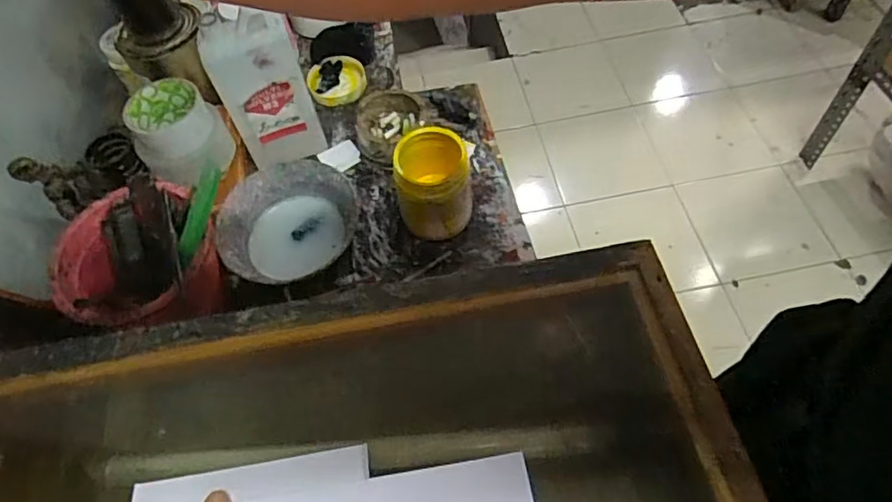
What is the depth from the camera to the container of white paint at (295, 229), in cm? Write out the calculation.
Edge pixels: (215, 222), (357, 222)
True span parallel to the image plane: about 16.2 cm
Apparent span = 357 - 215 = 142 px
Focal length: about 600 px
Distance = focal length * true span / apparent span = 600 * 16.2 / 142 = 68.5 cm
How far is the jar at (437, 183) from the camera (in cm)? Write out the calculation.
Edge pixels: (432, 125), (432, 241)
True span parallel to the image plane: about 13.0 cm
Apparent span = 241 - 125 = 116 px
Distance = focal length * true span / apparent span = 600 * 13.0 / 116 = 67.2 cm
